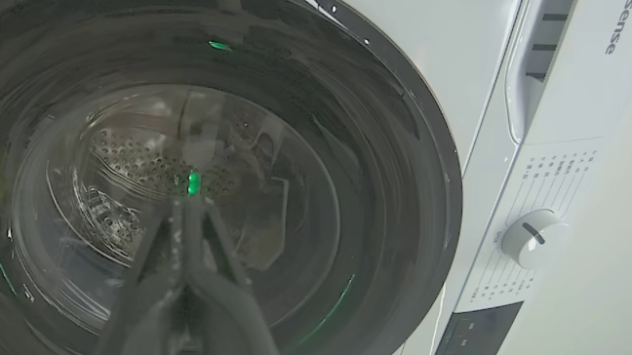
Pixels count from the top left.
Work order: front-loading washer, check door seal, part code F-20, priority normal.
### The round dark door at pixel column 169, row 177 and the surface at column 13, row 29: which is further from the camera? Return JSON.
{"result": "round dark door at pixel column 169, row 177"}

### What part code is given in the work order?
F-20

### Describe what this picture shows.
A dark gripper reaches toward the round glass door of a white front-loading machine, with a control dial on the panel to the right.

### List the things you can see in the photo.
Washing machine, round door, control dial, detergent drawer, gripper

